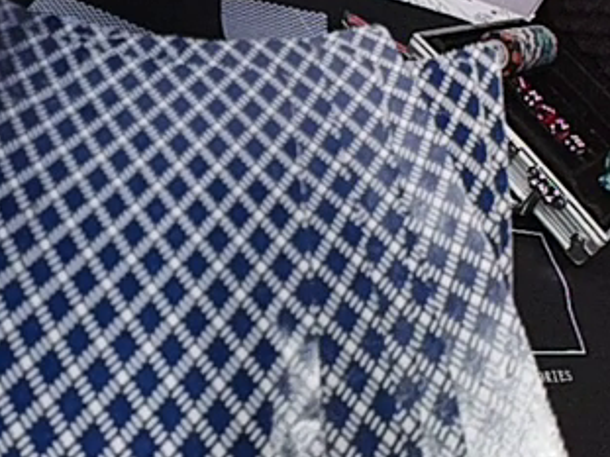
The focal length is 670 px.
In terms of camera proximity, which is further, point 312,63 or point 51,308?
point 312,63

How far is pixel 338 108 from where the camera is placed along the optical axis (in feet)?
0.238

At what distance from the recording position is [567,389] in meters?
0.384

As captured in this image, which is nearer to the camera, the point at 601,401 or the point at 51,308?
the point at 51,308

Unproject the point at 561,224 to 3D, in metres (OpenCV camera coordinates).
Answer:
(0.179, -0.001, 0.442)

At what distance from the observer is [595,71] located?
586mm

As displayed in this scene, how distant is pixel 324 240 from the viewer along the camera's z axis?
0.211ft

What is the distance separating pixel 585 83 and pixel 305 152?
589 mm

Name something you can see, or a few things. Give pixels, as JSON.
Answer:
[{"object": "cards", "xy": [46, 371]}]

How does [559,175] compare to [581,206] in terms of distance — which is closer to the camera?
[581,206]

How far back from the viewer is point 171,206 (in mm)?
62

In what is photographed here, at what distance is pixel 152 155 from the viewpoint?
64 millimetres

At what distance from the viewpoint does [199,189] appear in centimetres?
6.3

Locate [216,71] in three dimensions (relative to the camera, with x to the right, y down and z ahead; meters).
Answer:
(-0.009, -0.017, 0.071)

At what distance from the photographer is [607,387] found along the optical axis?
1.304 ft
